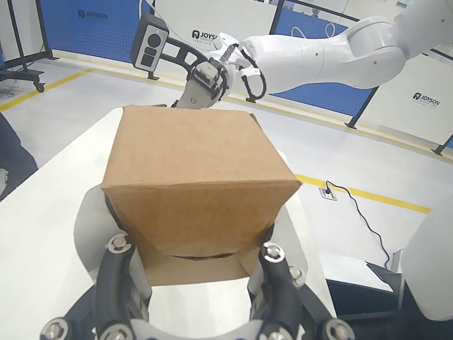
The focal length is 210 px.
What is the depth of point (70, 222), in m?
0.356
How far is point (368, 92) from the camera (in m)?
2.655
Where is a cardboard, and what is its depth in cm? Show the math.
Pixel: (196, 185)
Opposite edges: (106, 193), (284, 202)
Apparent size = √((284 - 106)² + (202 - 193)²) = 178 px
Actual size ≈ 7.3 cm
Distance = focal length · actual size / apparent size = 210 · 7.3 / 178 = 8.6 cm
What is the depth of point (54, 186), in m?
0.405
